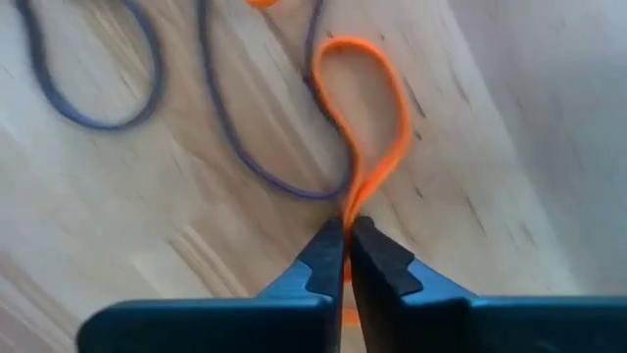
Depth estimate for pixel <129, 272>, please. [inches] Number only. 4.5
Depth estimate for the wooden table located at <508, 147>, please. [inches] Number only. 4.0
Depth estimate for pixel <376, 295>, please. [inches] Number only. 2.8
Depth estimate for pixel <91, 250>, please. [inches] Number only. 4.4
